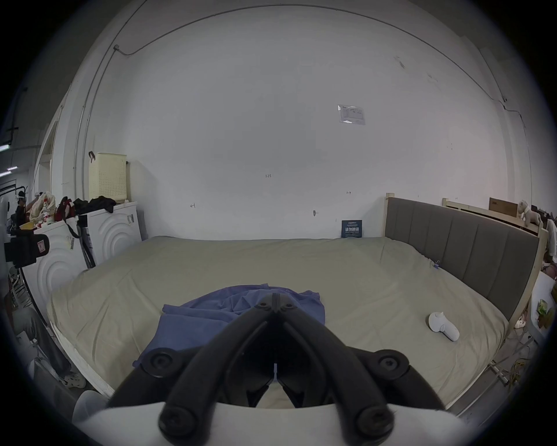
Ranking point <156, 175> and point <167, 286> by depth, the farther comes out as point <156, 175>.
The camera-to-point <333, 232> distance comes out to 1.23 m.
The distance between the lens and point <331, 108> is 1.03 m.
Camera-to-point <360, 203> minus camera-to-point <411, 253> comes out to 0.47 m.
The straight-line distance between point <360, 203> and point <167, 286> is 1.33 m.
